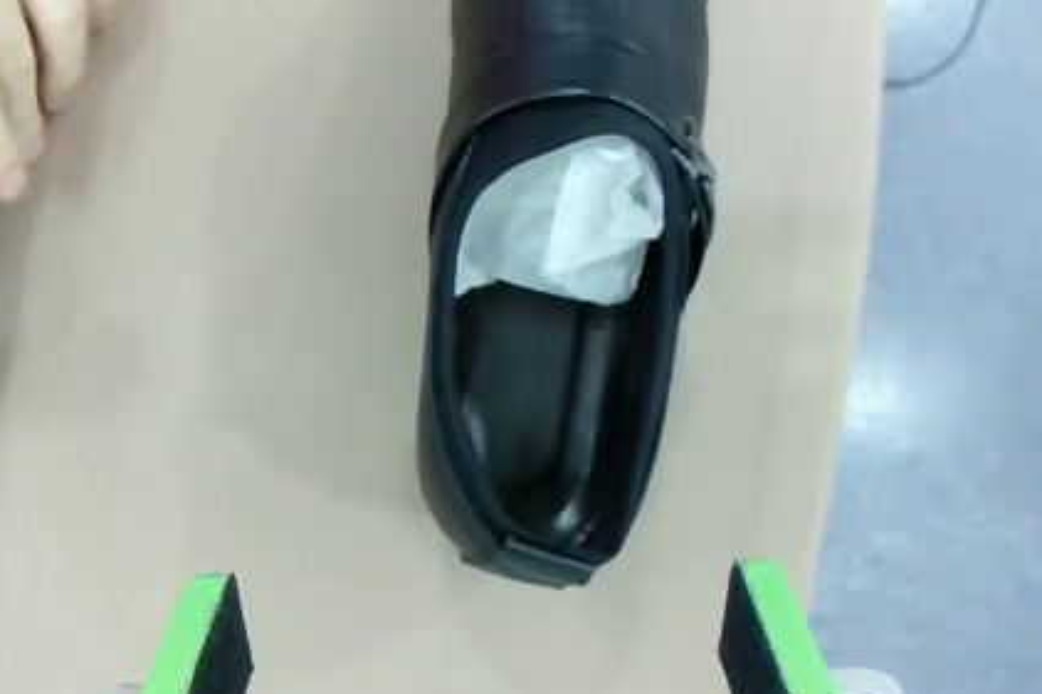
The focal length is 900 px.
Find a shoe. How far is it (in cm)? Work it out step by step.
Pixel: (579, 18)
Edges: (438, 159), (711, 187)
Span in pixels = sqrt((711 - 438)**2 + (187 - 159)**2) = 274 px
Physical span ~ 7.1 cm
Depth = focal length * physical span / span in pixels = 900 * 7.1 / 274 = 23.3 cm
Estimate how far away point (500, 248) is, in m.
0.238
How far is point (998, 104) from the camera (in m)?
1.196
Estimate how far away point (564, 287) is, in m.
0.252
